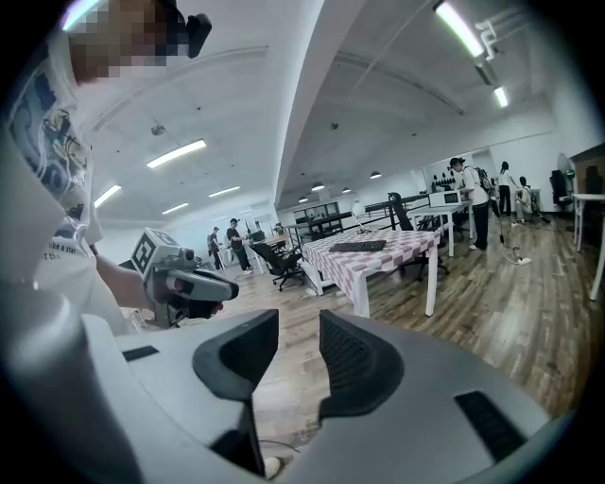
**How far from the camera would you say the keyboard located at 358,247 is? In meters, please.**
About 1.01 m.

**Camera-to-surface at 265,249 range? In meters, please.**
About 2.25 m.

**Estimate how far from the lens the surface at 394,280 is. In meters, please.**
About 1.77 m.

**Give me the depth of the surface at 285,147. In meters, please.**
About 1.91 m.

**the surface at 260,280 or the surface at 313,317 nearer to camera**
The surface at 313,317.

